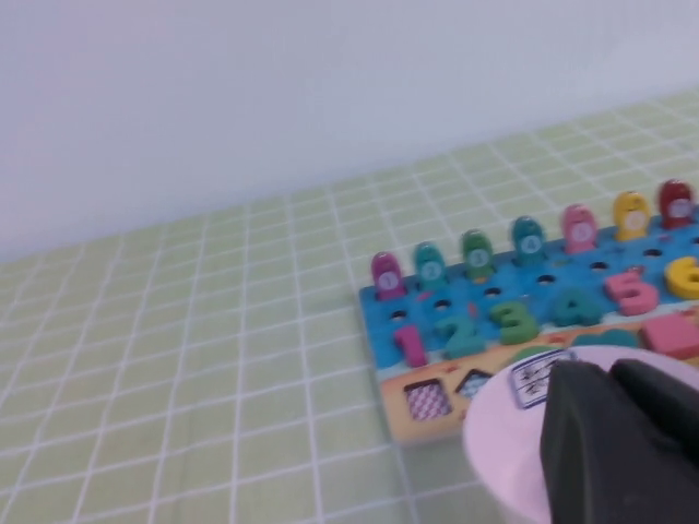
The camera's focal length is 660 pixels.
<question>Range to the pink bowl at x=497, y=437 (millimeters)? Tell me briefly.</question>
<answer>Depth: 332 millimeters.</answer>
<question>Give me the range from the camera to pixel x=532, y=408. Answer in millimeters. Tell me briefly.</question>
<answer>Close to 348 millimeters.</answer>
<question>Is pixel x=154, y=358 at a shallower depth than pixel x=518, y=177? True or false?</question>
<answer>true</answer>
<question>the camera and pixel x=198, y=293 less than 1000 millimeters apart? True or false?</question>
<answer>true</answer>
